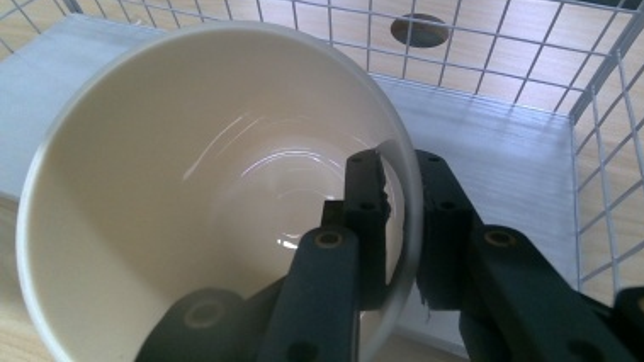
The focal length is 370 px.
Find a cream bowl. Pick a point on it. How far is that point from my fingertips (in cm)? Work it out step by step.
Where the fingertips would meet: at (388, 179), depth ≈ 11.2 cm
Cream bowl: at (201, 143), depth ≈ 16.3 cm
Forward = object depth - fingertip depth = 16.3 - 11.2 = 5.1 cm
Right of the fingertips ≈ -7.9 cm
Down from the fingertips ≈ -1.3 cm
Straight-line distance = sqrt(forward^2 + right^2 + down^2) = sqrt(5.1^2 + (-7.9)^2 + (-1.3)^2) = 9.5 cm
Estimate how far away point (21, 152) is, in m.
0.216
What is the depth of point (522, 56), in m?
0.292
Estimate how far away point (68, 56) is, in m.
0.269
